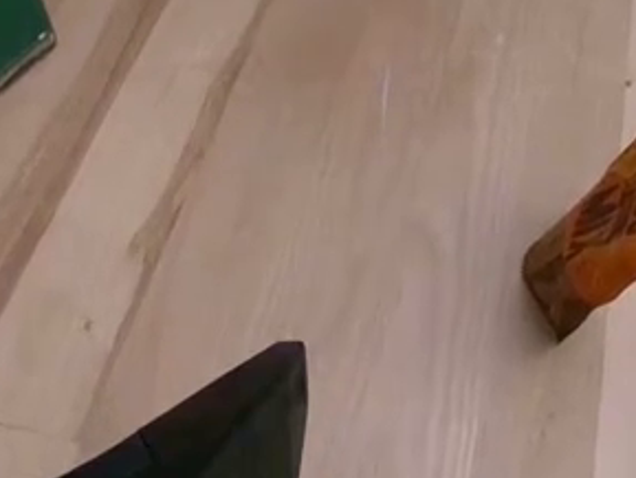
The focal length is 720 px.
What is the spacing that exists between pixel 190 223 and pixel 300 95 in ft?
0.27

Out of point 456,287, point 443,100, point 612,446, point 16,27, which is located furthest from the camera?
point 443,100

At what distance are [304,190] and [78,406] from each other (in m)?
0.12

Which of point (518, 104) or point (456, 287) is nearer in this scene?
point (456, 287)

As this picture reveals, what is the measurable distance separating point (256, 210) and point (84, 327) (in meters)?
0.08

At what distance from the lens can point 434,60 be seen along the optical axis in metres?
0.35

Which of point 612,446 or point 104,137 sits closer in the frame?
point 612,446

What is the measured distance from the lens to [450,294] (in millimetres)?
294

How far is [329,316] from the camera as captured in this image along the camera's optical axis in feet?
0.94

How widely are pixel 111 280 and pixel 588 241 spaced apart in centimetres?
18.5

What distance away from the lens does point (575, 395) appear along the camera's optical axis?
0.903 ft

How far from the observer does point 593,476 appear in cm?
26.0

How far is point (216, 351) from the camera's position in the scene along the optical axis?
280 millimetres

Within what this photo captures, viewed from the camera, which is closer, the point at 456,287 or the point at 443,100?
the point at 456,287

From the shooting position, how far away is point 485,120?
33.7 cm

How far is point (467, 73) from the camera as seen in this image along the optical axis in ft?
1.15

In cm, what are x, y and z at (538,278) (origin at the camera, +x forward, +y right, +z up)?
(28.6, 9.2, -1.6)

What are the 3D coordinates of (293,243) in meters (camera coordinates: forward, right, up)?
(0.302, -0.009, -0.002)

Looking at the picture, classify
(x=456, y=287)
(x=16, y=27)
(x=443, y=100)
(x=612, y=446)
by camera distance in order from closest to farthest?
1. (x=612, y=446)
2. (x=456, y=287)
3. (x=16, y=27)
4. (x=443, y=100)

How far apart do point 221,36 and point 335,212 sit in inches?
4.34

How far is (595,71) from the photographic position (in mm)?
355

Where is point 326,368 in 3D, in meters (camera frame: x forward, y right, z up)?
(0.278, 0.004, -0.050)

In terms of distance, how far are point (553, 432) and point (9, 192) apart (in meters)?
0.24
